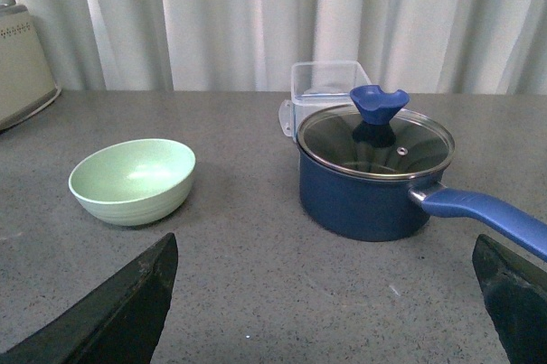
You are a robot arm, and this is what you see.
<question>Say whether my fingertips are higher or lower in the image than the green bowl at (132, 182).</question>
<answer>lower</answer>
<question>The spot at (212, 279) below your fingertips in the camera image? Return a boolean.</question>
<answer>true</answer>
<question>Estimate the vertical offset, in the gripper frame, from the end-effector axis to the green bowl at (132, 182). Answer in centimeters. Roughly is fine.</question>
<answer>18 centimeters down</answer>
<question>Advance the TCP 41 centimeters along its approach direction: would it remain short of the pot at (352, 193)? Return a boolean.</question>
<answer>false</answer>
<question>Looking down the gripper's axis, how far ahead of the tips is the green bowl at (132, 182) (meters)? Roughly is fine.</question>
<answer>about 0.31 meters</answer>
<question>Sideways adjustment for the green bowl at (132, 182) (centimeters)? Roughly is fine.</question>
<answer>21 centimeters left</answer>
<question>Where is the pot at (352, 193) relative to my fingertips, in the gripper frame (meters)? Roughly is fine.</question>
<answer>0.05 meters right / 0.13 meters down / 0.21 meters forward</answer>
